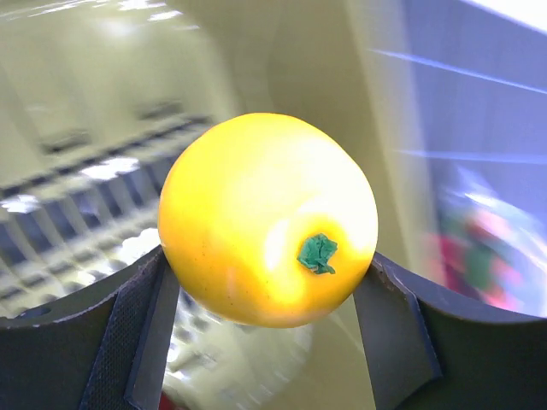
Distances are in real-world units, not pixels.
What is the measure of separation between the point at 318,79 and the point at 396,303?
0.398 feet

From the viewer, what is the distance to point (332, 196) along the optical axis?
96mm

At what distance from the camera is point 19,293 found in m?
0.209

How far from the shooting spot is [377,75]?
152 mm

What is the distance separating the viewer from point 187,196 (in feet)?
0.321

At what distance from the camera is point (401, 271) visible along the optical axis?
10.5 cm

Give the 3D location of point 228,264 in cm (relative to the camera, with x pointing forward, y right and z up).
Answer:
(9.1, -1.2, -1.6)

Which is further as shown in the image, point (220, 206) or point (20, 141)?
point (20, 141)

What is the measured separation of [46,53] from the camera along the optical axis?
0.671 feet

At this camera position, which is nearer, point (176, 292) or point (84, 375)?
point (84, 375)

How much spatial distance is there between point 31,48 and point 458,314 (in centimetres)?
25.5

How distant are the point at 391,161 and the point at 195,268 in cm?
11.3

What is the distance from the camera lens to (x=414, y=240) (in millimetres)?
183

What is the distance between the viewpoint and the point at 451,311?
7.1 cm

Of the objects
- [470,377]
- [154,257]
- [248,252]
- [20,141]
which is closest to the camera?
[470,377]

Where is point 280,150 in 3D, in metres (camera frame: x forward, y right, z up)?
(0.097, 0.002, 0.016)

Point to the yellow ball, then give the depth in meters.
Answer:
(269, 218), 0.090 meters

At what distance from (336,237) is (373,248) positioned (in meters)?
0.022
